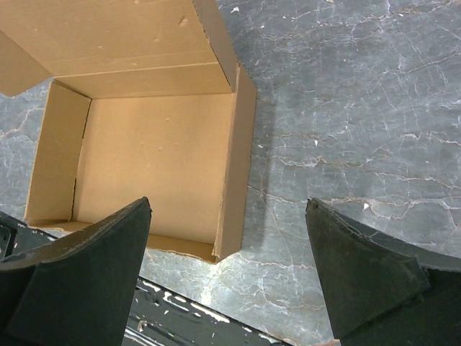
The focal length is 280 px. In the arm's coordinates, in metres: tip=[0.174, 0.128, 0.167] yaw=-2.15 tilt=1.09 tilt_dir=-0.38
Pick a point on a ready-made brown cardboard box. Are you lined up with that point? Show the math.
Ready-made brown cardboard box: at (149, 112)
Where the gripper would land if lowered vertically: (281, 212)
Offset right in the image ≈ -0.170 m
Offset up in the image ≈ 0.134 m
Image right, in the arm's axes = (cos(yaw), sin(yaw)) = (cos(-2.15), sin(-2.15)) = (-0.547, -0.837)
Image up, in the arm's axes = (-sin(yaw), cos(yaw)) = (0.837, -0.547)
Move = offset right × image right + offset up × image up = -0.170 × (-0.547, -0.837) + 0.134 × (0.837, -0.547) = (0.205, 0.069) m
Goal = tip + move = (0.174, 0.128) + (0.205, 0.069) = (0.379, 0.197) m
Length of the move = √(0.205² + 0.069²) = 0.216 m
Lined up (within 0.02 m)? 0.216 ≥ 0.02, so no
